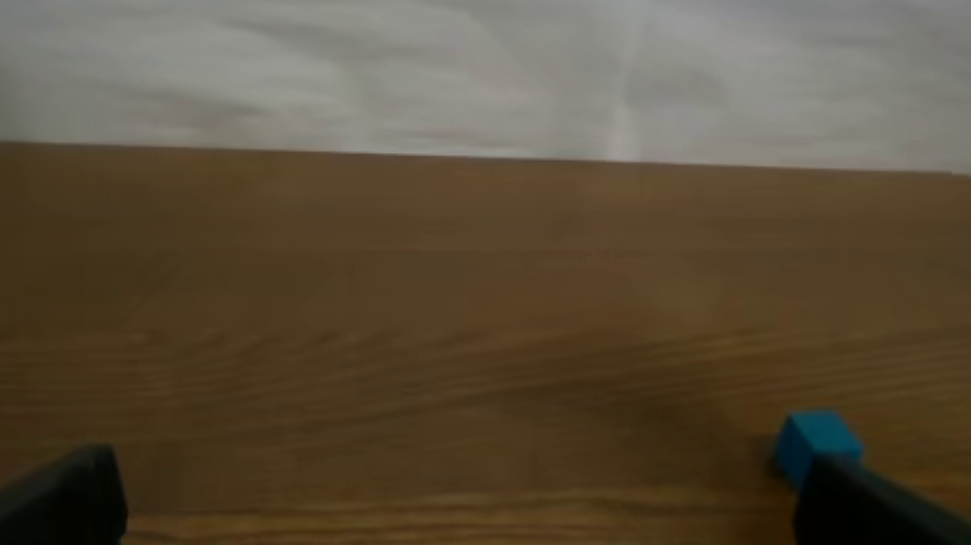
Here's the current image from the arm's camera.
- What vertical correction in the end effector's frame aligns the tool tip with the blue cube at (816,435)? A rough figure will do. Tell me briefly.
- It's 16 cm down in the gripper's frame.
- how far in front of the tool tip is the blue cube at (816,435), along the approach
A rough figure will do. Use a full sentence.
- The axial distance from the jaws to the blue cube at (816,435) is 19 cm.
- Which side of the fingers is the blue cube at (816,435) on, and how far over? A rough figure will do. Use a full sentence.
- The sideways correction needed to align the end effector with the blue cube at (816,435) is 16 cm right.
